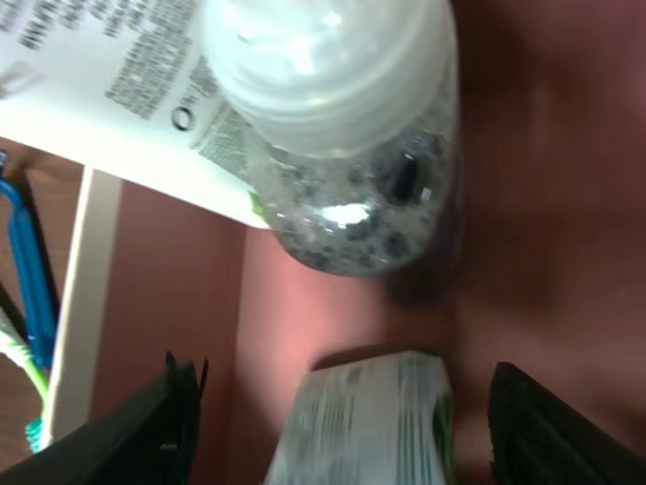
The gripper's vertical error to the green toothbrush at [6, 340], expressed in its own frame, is 6.6 centimetres down.
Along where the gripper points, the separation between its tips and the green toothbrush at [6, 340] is 10.2 centimetres.
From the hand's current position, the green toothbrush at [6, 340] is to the left.
